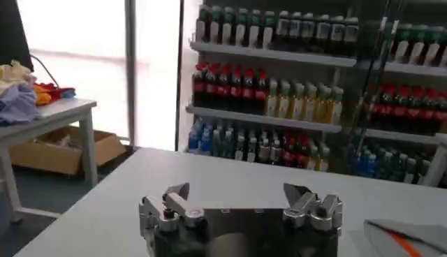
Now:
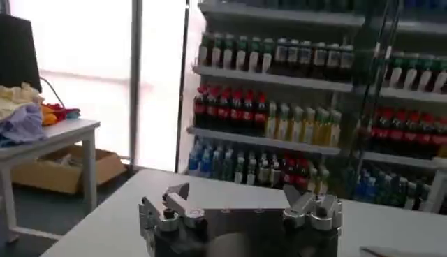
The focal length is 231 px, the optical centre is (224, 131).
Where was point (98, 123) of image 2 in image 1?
[94, 103]
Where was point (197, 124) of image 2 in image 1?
[196, 103]
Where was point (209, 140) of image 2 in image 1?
[209, 119]
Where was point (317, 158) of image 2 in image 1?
[318, 136]
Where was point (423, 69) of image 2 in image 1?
[431, 42]
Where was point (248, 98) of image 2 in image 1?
[249, 75]
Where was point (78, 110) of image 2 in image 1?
[73, 90]
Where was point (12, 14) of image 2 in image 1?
out of view
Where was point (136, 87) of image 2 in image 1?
[132, 65]
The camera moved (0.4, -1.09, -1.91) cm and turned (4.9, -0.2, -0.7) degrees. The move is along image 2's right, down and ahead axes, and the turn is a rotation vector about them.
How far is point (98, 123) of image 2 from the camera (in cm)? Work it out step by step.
In image 1: (94, 103)
Lens distortion: small
Corrected for the turn = (94, 103) rotated by (-4.9, 0.2, 0.7) degrees = (96, 121)
Parallax in x = 96 − 98 = -2 px, too small to triangulate
Estimated depth ≈ 105.3 cm
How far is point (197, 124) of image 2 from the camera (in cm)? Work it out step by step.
In image 1: (196, 103)
Lens distortion: small
Corrected for the turn = (196, 103) rotated by (-4.9, 0.2, 0.7) degrees = (197, 123)
Parallax in y = 123 − 124 = -1 px, too small to triangulate
Estimated depth ≈ 140.1 cm
